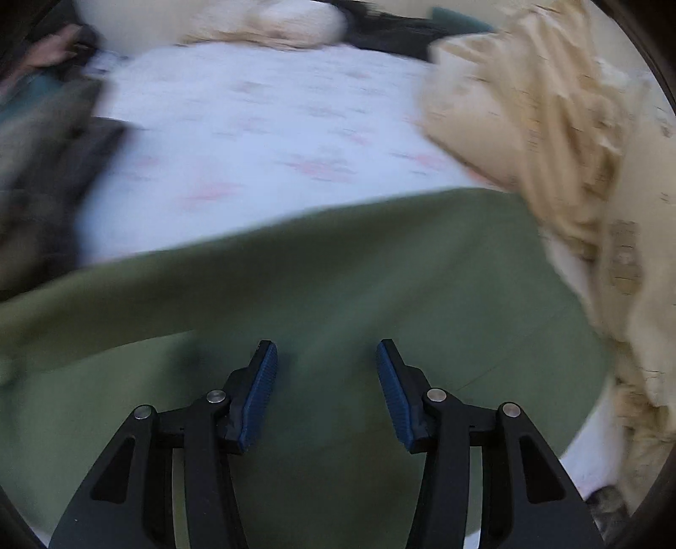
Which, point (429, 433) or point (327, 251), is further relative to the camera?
point (327, 251)

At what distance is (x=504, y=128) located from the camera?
6.95 inches

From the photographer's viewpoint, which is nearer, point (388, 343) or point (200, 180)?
point (388, 343)

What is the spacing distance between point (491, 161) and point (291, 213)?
0.210 meters

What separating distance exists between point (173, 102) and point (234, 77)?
4.37 inches

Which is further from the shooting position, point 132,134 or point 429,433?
point 132,134

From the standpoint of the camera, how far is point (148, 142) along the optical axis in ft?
0.675

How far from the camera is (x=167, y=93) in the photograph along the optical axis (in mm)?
271

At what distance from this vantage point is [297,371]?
12.0 centimetres

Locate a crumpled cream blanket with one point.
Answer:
(549, 126)

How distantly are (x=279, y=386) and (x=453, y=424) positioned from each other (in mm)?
81

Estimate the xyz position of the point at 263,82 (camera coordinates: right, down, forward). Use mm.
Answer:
(-95, -289, 288)

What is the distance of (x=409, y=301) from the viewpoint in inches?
5.61

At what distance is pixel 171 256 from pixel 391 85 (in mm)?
414

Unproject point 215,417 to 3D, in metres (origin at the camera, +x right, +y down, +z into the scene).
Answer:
(-0.036, 0.043, 0.068)

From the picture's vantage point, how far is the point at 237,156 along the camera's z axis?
0.198m

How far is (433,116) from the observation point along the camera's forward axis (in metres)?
0.239

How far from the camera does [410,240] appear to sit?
0.160 metres
